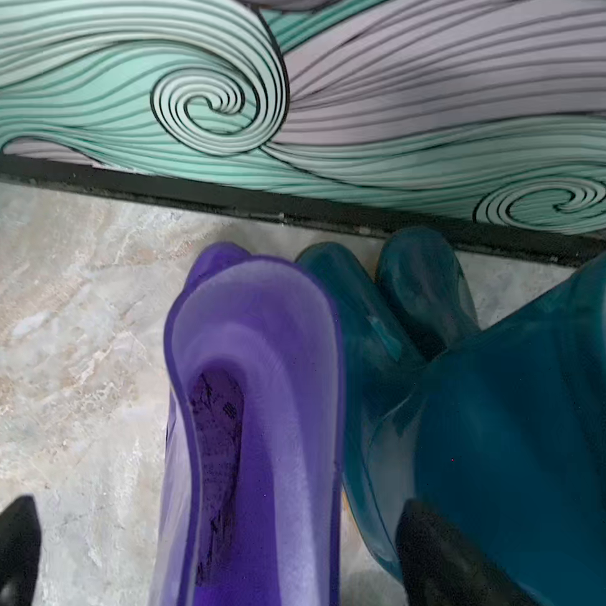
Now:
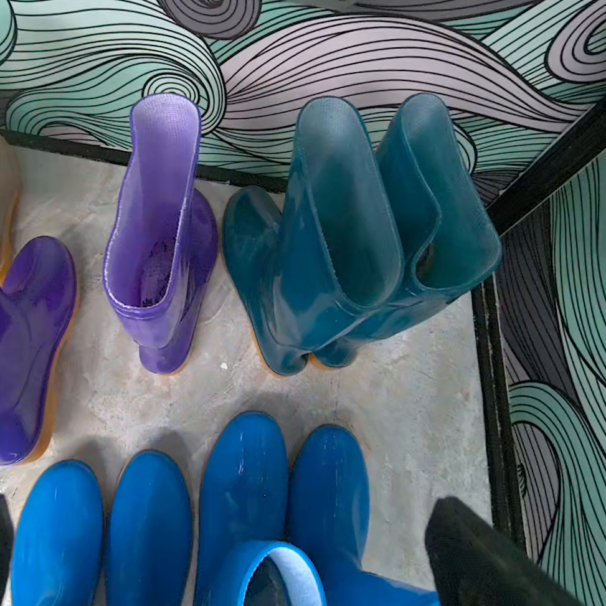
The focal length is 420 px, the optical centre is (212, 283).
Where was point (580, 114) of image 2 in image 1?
out of view
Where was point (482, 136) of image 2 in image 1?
out of view
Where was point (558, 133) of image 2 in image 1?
out of view
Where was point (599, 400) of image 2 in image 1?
out of view
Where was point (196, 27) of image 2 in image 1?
out of view
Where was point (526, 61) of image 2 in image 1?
out of view
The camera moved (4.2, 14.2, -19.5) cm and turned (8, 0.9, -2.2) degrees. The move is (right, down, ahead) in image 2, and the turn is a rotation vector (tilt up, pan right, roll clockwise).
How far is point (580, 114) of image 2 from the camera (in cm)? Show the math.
In image 1: out of view, so can't triangulate
Depth by eye ~ 47.6 cm
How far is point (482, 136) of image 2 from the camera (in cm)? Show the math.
In image 1: out of view, so can't triangulate
Depth by eye ~ 52.8 cm
